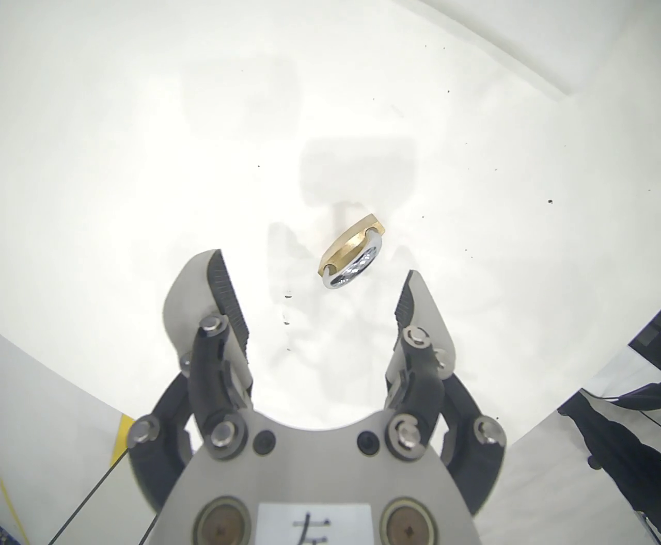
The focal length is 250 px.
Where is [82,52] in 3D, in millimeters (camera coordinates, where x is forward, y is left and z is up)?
(137, 152, 141)

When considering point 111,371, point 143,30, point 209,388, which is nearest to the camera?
point 209,388

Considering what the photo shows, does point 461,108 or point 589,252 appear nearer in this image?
point 461,108

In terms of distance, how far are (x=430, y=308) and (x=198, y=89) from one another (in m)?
0.175

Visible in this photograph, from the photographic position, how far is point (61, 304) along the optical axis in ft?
0.686

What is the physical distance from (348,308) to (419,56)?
0.159 metres

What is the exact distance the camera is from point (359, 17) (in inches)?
4.87

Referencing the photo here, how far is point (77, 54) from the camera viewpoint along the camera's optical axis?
138 mm

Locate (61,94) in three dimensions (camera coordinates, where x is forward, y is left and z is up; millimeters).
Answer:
(147, 174, 121)

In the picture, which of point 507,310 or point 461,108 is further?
point 507,310

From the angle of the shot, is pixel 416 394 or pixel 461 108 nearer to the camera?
pixel 416 394

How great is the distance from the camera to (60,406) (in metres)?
1.569

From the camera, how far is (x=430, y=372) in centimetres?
6.9

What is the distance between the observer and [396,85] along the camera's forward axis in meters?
0.134

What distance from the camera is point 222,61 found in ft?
0.446

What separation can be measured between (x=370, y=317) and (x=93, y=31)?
26.3 centimetres

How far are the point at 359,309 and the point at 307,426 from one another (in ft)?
0.453

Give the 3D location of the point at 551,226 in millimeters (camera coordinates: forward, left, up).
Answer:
(154, -150, 31)

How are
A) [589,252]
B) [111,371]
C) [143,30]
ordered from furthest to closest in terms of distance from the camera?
[111,371] → [589,252] → [143,30]

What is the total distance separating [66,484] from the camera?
6.467 feet

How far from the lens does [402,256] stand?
169 mm

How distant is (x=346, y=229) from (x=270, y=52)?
0.110 meters

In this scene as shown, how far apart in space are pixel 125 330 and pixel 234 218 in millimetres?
151
